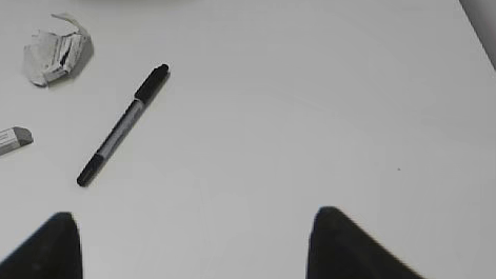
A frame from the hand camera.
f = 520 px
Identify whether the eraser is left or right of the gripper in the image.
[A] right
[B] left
B

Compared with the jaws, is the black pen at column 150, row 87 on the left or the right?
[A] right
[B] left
B

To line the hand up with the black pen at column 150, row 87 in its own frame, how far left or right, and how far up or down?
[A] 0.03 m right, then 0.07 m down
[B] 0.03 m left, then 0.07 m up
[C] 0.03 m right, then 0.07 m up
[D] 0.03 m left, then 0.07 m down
D

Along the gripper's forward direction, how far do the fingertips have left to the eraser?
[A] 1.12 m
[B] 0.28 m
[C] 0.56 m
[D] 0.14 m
B

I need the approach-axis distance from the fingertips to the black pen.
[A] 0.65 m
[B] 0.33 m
B

